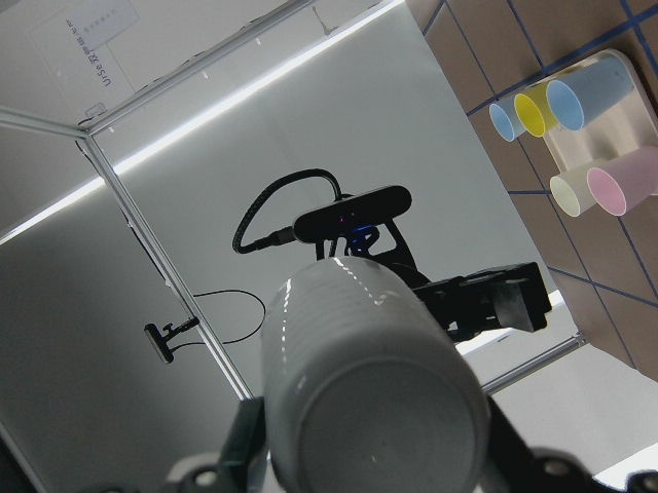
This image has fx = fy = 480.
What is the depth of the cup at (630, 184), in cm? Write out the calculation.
Actual size: about 6.6 cm
Opposite edges: (619, 158), (638, 203)
Apparent size = sqrt((638 - 619)^2 + (203 - 158)^2) = 49 px
Depth = focal length * actual size / apparent size = 480 * 6.6 / 49 = 64.7 cm
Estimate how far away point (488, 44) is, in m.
0.94
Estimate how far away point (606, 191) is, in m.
0.66
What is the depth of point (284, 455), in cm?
12.2
